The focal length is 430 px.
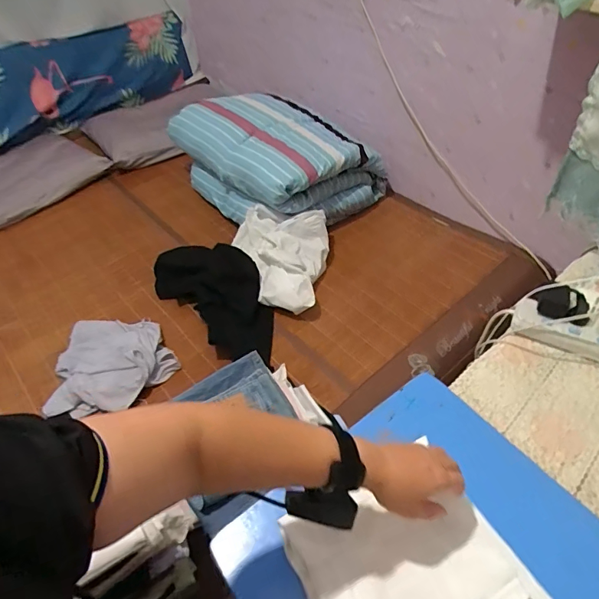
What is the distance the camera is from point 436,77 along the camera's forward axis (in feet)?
4.22

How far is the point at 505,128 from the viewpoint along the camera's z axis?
1231 millimetres

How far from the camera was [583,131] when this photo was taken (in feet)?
2.50

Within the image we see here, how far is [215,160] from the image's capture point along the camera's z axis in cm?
137.1

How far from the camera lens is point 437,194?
146.6cm

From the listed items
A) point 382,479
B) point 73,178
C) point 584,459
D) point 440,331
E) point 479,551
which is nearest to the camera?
point 382,479

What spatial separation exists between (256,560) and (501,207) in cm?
121.9

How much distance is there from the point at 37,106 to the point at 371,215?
1.54 m

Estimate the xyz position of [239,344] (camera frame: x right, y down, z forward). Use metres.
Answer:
(-0.167, 0.124, 1.196)

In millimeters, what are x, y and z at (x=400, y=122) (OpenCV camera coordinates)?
(339, -593, 1430)

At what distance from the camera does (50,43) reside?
189.7 centimetres

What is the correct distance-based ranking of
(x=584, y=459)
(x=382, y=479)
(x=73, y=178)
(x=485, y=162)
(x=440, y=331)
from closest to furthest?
(x=382, y=479)
(x=584, y=459)
(x=440, y=331)
(x=485, y=162)
(x=73, y=178)

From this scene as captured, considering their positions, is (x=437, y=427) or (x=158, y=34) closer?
(x=437, y=427)

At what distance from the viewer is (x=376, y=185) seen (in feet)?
5.06

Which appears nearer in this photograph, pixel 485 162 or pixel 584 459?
pixel 584 459

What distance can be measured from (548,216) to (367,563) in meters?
1.13

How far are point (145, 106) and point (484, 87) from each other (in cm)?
147.8

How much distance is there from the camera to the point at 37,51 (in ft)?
5.87

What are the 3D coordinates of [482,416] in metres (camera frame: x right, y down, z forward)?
(0.279, 0.177, 0.651)

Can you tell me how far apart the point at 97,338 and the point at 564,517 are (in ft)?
3.46

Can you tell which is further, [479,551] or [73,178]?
[73,178]

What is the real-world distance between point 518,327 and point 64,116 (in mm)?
2043

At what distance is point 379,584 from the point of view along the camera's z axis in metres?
0.47
